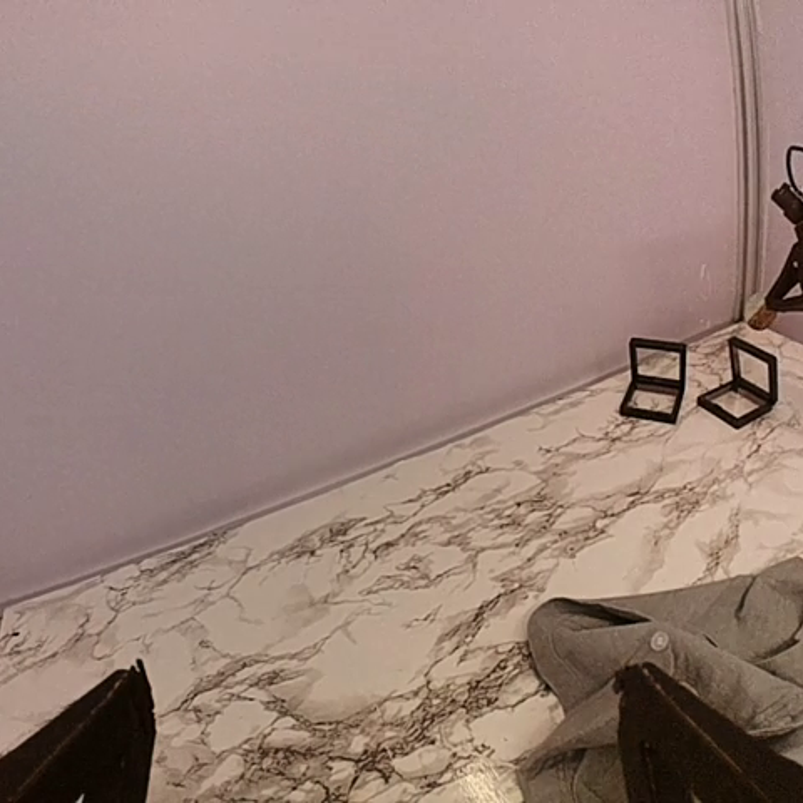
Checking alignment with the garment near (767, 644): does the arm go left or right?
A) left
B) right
B
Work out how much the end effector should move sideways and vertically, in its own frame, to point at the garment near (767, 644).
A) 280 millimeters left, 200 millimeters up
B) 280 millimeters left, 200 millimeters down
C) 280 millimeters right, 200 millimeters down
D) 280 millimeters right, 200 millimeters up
C
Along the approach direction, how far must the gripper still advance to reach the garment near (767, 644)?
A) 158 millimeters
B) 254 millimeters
A
